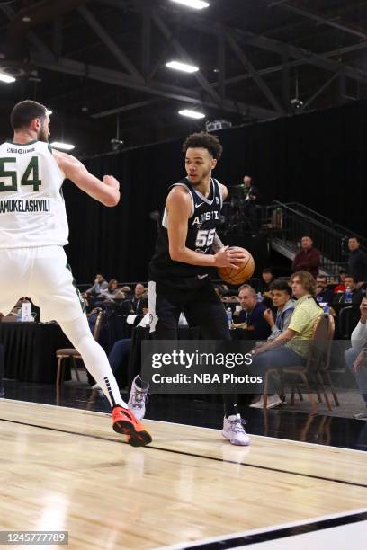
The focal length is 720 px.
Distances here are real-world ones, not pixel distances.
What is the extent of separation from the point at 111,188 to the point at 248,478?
1465 millimetres

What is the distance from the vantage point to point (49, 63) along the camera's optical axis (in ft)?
49.3

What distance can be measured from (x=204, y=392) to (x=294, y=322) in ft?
3.96

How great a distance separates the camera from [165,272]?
4.02m

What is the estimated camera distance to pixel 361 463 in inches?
133

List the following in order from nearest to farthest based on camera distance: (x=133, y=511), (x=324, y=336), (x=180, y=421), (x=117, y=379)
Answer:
1. (x=133, y=511)
2. (x=180, y=421)
3. (x=324, y=336)
4. (x=117, y=379)

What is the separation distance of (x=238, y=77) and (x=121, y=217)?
4.81 m

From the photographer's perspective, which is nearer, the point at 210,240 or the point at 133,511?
the point at 133,511

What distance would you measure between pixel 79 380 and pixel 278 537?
7.48 meters

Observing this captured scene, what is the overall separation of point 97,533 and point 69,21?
14.7m

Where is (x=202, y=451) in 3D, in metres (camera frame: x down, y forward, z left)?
(0.88, 3.60, -0.10)

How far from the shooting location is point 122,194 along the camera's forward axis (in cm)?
1955

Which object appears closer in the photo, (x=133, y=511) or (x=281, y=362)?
(x=133, y=511)

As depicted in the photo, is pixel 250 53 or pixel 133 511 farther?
pixel 250 53

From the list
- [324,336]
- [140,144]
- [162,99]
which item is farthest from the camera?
[140,144]

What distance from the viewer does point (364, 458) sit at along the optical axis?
3.53 metres

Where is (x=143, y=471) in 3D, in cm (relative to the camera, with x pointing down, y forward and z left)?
(82, 301, 17)

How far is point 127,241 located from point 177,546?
1740 cm

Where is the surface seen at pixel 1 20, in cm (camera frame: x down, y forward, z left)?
(-536, 1514, 383)

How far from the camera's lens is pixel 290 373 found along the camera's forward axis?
593cm

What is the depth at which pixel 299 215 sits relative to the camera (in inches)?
616

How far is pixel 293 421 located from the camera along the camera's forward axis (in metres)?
5.18

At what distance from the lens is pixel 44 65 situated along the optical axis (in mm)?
14977
